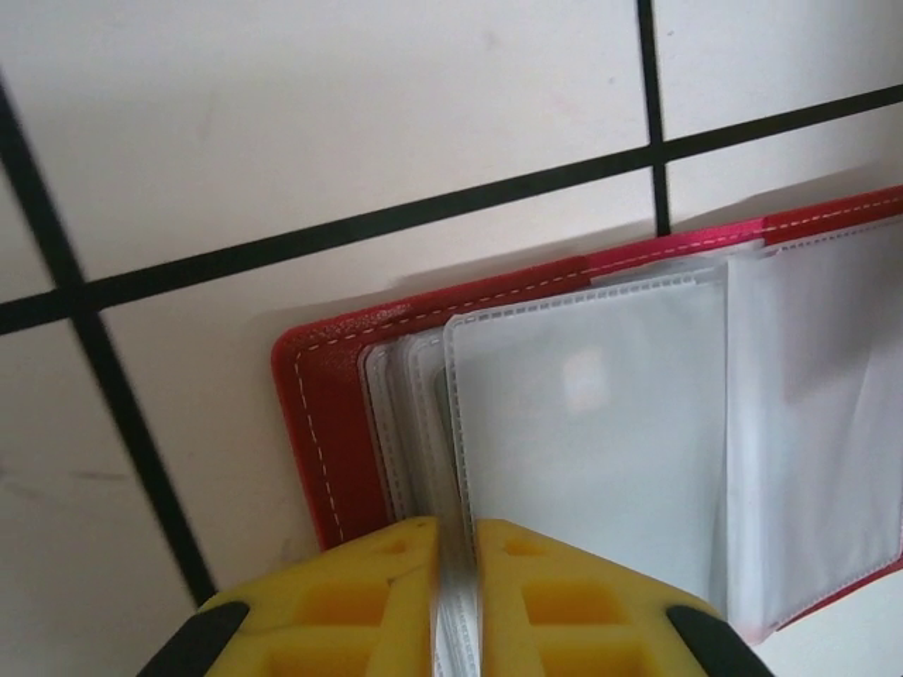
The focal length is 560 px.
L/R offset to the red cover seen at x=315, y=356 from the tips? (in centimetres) left 2.2 centimetres
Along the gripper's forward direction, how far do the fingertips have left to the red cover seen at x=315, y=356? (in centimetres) 0.7 centimetres
